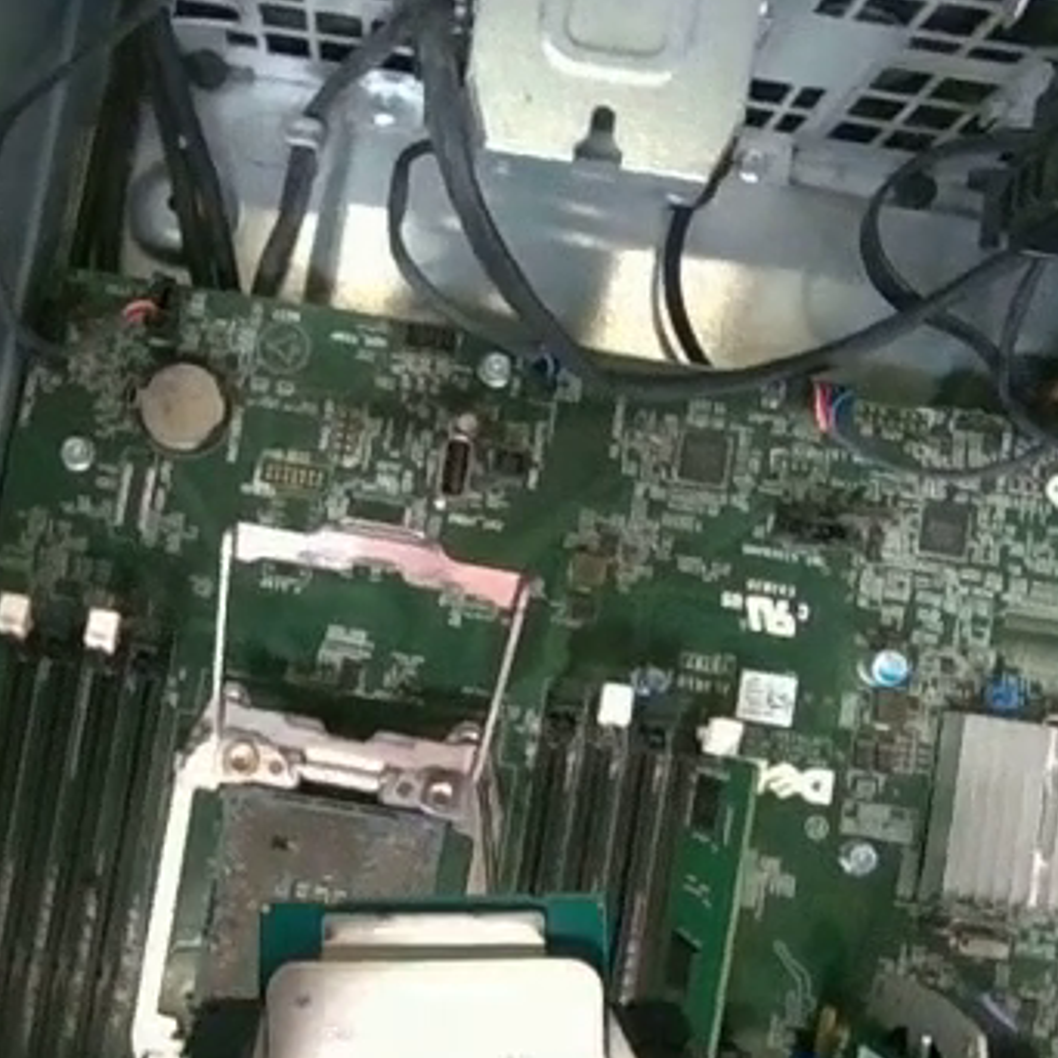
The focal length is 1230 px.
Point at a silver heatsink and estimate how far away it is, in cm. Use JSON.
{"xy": [1040, 818], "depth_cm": 27.0}
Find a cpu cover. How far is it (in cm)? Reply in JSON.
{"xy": [360, 555], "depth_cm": 28.8}
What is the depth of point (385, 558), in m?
0.288
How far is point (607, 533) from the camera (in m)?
0.287
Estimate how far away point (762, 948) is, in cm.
28.0
